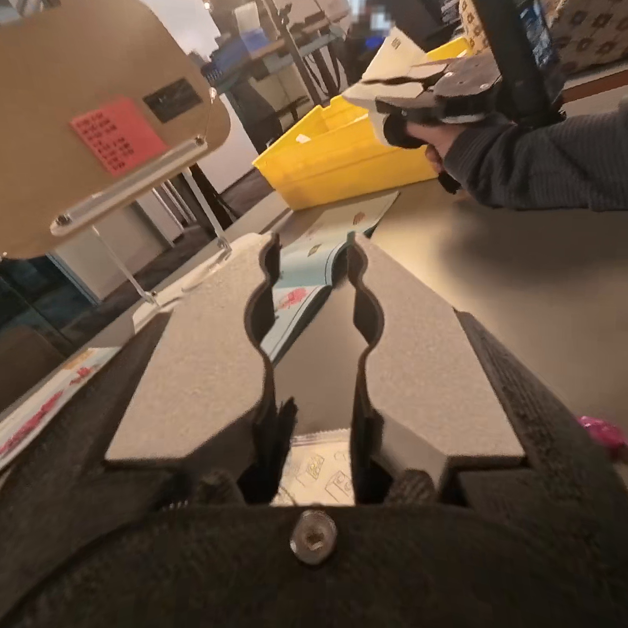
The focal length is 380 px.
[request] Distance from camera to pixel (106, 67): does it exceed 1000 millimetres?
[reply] no
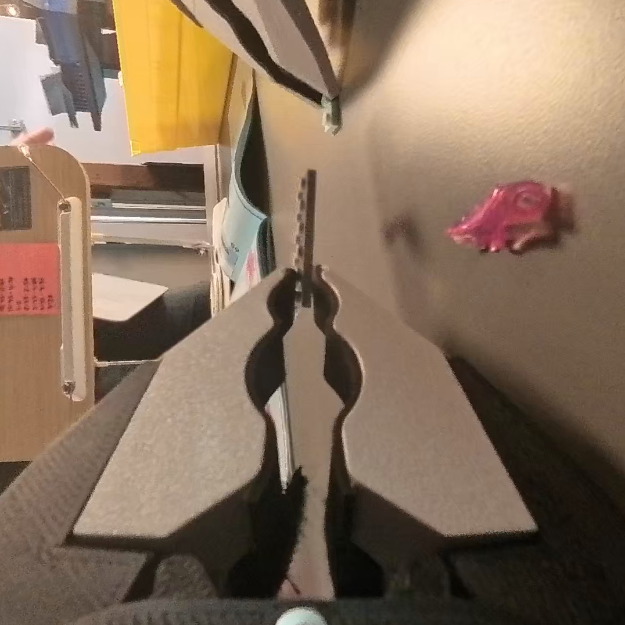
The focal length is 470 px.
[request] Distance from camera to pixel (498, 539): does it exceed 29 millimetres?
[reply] yes
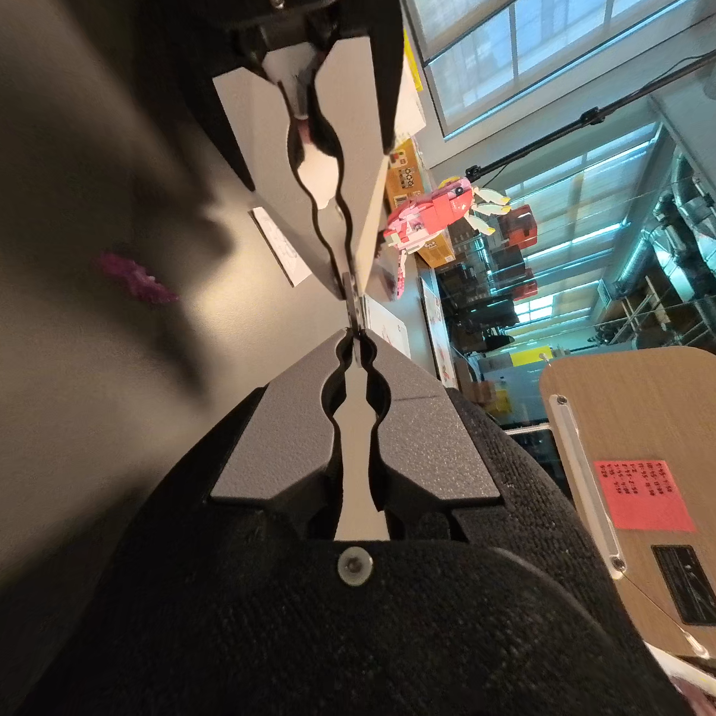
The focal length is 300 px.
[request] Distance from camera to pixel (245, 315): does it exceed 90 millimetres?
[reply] yes
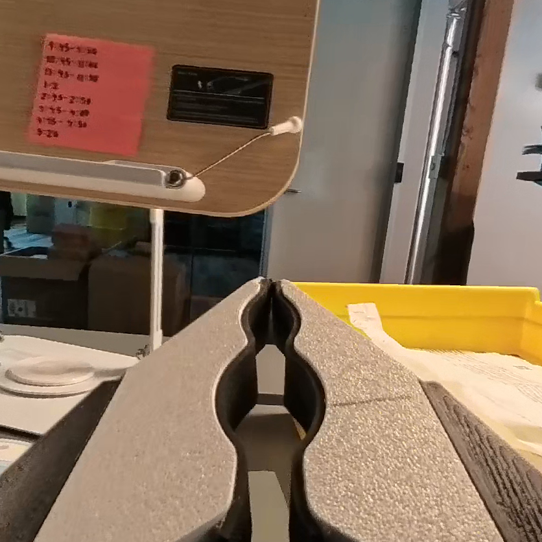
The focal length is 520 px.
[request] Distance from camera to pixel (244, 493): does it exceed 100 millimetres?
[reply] no
